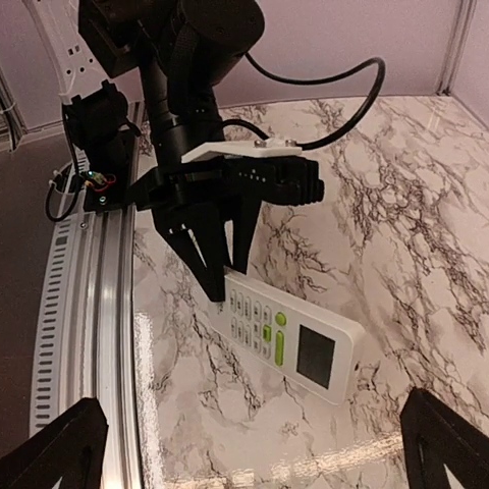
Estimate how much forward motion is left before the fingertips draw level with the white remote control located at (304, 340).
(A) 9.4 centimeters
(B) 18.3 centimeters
A

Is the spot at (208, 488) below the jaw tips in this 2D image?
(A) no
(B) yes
B

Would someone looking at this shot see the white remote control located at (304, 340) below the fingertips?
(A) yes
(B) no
B

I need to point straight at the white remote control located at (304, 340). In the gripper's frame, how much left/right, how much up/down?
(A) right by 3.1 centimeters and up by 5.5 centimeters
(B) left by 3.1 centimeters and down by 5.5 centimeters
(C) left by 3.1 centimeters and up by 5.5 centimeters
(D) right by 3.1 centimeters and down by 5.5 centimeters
D

